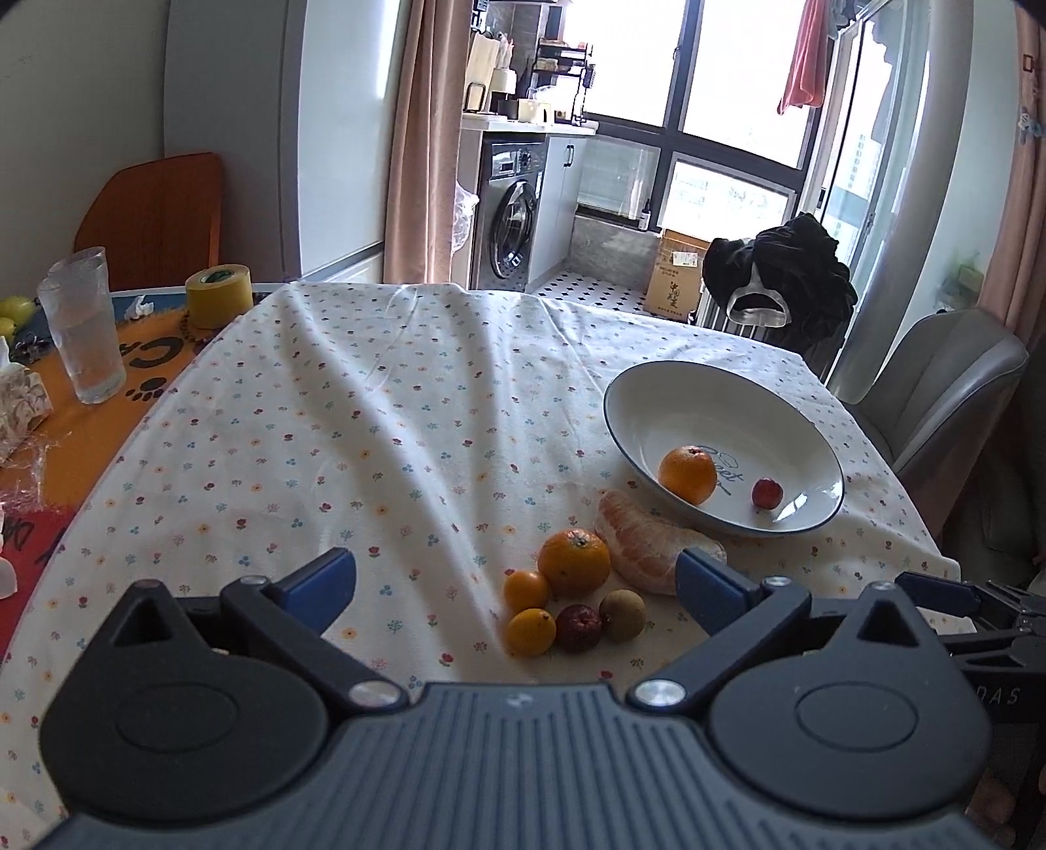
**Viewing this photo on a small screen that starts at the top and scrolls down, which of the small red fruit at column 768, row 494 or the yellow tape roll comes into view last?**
the small red fruit

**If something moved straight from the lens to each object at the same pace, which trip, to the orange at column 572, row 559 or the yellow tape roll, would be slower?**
the yellow tape roll

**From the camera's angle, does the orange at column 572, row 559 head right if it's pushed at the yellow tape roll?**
no

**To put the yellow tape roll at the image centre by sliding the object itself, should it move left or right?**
right

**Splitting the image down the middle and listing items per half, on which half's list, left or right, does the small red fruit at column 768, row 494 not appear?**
left

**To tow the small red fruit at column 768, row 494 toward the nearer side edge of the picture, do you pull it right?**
yes

